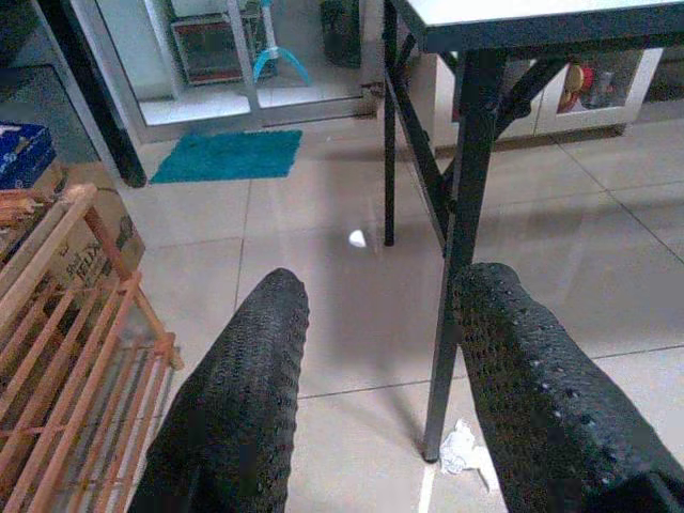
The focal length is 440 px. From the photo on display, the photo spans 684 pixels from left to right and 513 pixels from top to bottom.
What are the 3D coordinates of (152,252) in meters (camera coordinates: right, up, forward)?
(-0.536, 0.006, 1.198)

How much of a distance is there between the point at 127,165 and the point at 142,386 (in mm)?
830

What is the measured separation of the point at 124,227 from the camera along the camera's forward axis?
1098 millimetres

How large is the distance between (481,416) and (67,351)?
0.75m

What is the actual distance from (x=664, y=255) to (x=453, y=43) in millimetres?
1021

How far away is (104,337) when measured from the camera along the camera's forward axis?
0.71 m

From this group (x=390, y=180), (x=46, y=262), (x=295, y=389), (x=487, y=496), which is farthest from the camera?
(x=390, y=180)

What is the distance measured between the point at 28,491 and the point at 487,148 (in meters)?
0.68

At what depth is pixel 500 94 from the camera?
1.131 ft

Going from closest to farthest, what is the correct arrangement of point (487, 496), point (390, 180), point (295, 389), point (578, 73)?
point (295, 389) < point (487, 496) < point (390, 180) < point (578, 73)

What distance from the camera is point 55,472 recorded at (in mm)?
515

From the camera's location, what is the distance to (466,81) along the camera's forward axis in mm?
338

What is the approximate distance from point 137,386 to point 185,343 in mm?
130

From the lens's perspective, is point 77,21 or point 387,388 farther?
point 77,21

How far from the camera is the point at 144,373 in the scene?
2.860 feet

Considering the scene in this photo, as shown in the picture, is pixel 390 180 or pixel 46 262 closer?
pixel 46 262

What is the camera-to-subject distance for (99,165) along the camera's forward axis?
103.5 centimetres

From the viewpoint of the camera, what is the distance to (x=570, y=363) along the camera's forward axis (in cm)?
6.1

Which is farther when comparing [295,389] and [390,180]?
[390,180]

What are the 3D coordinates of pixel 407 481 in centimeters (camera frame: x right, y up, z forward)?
(10.5, -38.1, 72.3)

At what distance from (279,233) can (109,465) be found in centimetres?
67.1

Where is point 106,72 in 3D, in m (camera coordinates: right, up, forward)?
(-0.783, 0.600, 1.406)

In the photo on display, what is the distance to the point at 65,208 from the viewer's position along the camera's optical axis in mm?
617
